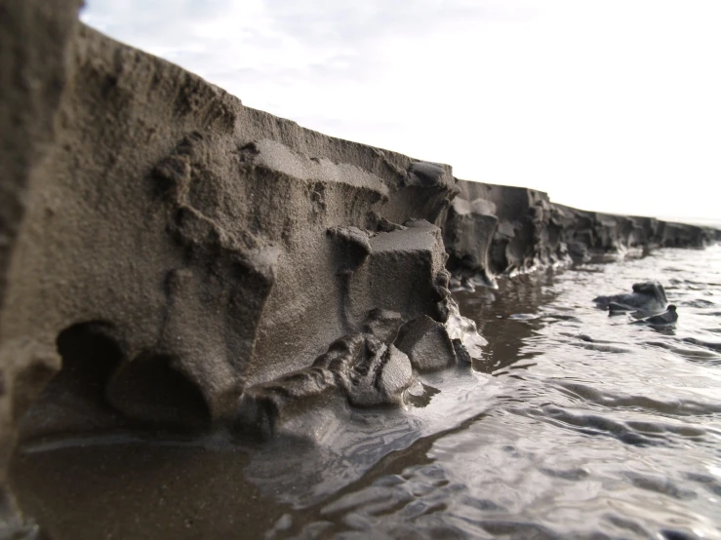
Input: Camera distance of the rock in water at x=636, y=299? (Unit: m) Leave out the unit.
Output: 1.24
